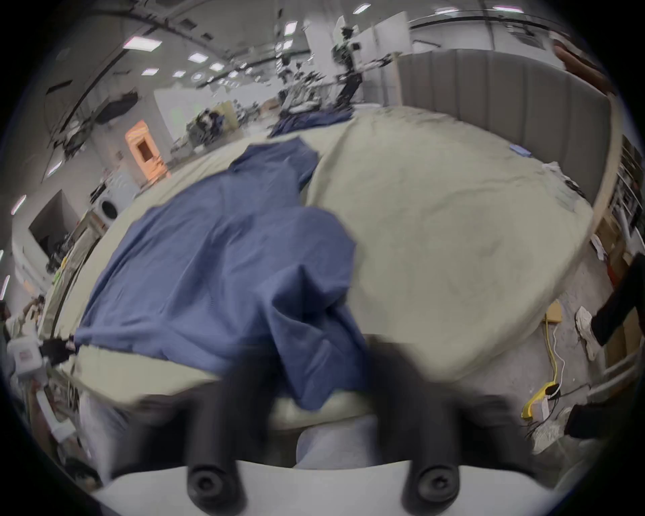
What depth would a depth sensor at the camera report for the spot at pixel x=298, y=91 in cm? Reply in plain English.
285.4 centimetres.
How far off is the spot at pixel x=154, y=266 from whoever took this picture in cm? Reply in plain English.
Roughly 22.0 centimetres.
How far is the spot at pixel x=227, y=210 from where the picture was taken in cm? Reply in plain English.
I'd say 26.2 centimetres.
is the spot at pixel x=240, y=130 further away than 200 centimetres from cam
(Y/N)
Y
